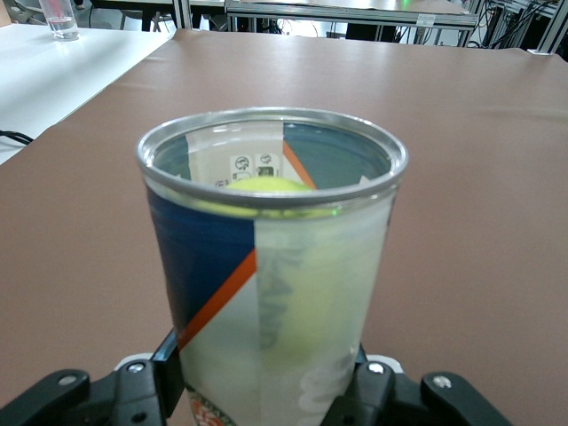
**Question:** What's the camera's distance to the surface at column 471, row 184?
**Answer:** roughly 48.5 cm

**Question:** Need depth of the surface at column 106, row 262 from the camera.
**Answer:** roughly 34.9 cm

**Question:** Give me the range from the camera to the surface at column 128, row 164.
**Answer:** roughly 49.3 cm

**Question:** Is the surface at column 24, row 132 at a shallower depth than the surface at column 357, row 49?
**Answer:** yes

